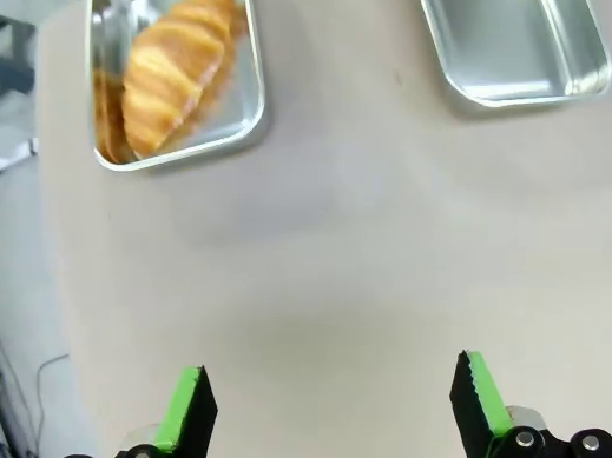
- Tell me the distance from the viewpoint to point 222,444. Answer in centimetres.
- 31.8 cm
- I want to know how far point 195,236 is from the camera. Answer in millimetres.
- 318 mm
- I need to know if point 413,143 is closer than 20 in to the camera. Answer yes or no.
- yes
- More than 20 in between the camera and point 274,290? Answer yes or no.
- no
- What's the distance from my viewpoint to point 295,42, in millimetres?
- 306 mm
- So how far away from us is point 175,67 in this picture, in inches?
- 10.5 in
